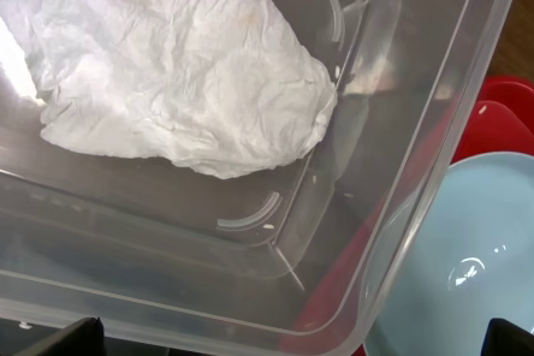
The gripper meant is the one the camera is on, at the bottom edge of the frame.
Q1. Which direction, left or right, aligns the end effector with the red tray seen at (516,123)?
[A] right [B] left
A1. A

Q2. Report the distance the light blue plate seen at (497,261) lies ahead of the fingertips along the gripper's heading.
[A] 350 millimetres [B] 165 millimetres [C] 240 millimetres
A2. B

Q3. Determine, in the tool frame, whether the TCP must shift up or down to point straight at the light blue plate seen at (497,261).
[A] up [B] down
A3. B

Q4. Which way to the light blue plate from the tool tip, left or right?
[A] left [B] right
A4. B

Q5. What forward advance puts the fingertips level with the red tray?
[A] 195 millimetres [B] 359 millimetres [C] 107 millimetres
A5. A

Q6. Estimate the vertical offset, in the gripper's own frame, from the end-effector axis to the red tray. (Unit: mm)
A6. up: 2 millimetres

